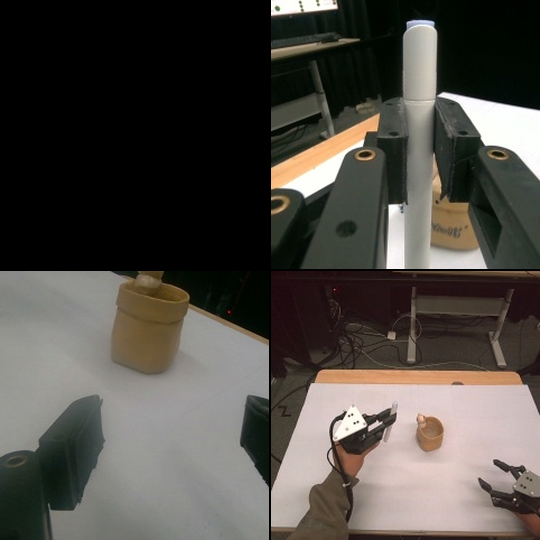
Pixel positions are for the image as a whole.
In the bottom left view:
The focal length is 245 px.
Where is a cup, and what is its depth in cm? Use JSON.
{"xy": [149, 324], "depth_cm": 22.3}
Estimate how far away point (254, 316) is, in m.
1.633
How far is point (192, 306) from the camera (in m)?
0.583
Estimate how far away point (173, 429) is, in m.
0.200
